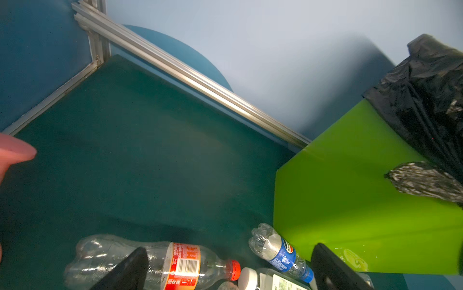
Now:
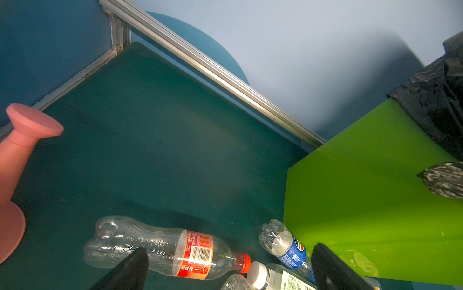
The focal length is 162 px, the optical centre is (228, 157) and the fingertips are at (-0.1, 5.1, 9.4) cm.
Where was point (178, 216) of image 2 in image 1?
[165, 228]
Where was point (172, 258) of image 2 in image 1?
[158, 273]
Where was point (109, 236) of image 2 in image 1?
[91, 257]
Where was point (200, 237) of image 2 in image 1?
[187, 249]
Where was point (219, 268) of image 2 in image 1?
[207, 278]
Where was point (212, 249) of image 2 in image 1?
[199, 259]
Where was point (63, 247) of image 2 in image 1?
[42, 273]
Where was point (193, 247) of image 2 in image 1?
[180, 259]
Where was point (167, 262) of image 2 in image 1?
[153, 277]
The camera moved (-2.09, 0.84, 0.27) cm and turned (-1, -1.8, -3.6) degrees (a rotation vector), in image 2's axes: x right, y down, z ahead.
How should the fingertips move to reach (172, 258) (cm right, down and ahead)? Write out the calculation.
Match in image 1: (158, 273)
Lens distortion: small
Corrected for the turn = (158, 273) rotated by (1, 1.8, 3.6) degrees = (158, 263)
Parallax in x = 158 − 172 = -14 px
Pixels from centre = 158 − 228 = -70 px
Depth = (focal length × move right − pixels from centre × move ahead) ÷ parallax = (162 × (-2.09) − (-70) × 0.27) ÷ (-14) = (-338.58 − (-18.9)) ÷ (-14) = -319.68 ÷ (-14) = 22.8 cm
Right of the camera ≈ -8.0 cm
Down from the camera ≈ 13.3 cm
From the fingertips = (right, down, depth) − fingertips = (-8.0, 13.3, 22.8) − (-0.1, 5.1, 9.4) = (-7.9, 8.2, 13.4) cm
If I closed now, would that point be between the fingertips? no
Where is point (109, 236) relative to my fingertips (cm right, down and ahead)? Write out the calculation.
Match in image 1: (91, 257)
Lens distortion: small
Corrected for the turn = (91, 257) rotated by (1, 1.8, 3.6) degrees = (95, 242)
Parallax in x = 95 − 109 = -14 px
Pixels from centre = 95 − 228 = -133 px
Depth = (focal length × move right − pixels from centre × move ahead) ÷ parallax = (162 × (-2.09) − (-133) × 0.27) ÷ (-14) = (-338.58 − (-35.91)) ÷ (-14) = -302.67 ÷ (-14) = 21.6 cm
Right of the camera ≈ -15.9 cm
Down from the camera ≈ 9.8 cm
From the fingertips = (right, down, depth) − fingertips = (-15.9, 9.8, 21.6) − (-0.1, 5.1, 9.4) = (-15.8, 4.7, 12.2) cm
If I closed now, would that point be between the fingertips? no
